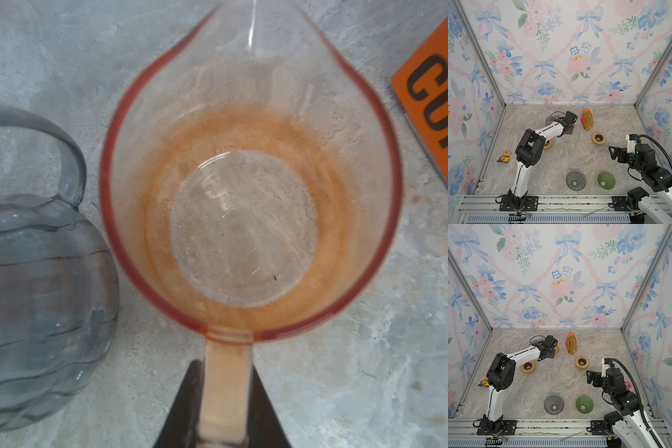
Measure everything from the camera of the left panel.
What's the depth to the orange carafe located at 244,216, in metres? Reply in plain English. From the look of it, the orange carafe located at 244,216 is 0.149 metres from the camera.
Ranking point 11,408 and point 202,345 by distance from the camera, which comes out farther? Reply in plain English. Out of point 11,408 and point 202,345, the one further from the camera is point 202,345.
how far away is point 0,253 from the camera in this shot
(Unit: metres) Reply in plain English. Along the camera's viewing axis, point 0,253 is 0.094 metres out.
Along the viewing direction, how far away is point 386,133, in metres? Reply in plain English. The camera depth at point 386,133 is 0.151 metres.
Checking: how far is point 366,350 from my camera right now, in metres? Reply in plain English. The range from the camera to point 366,350 is 0.133 metres.
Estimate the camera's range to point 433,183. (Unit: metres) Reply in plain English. In camera coordinates, point 433,183 has a depth of 0.144 metres.
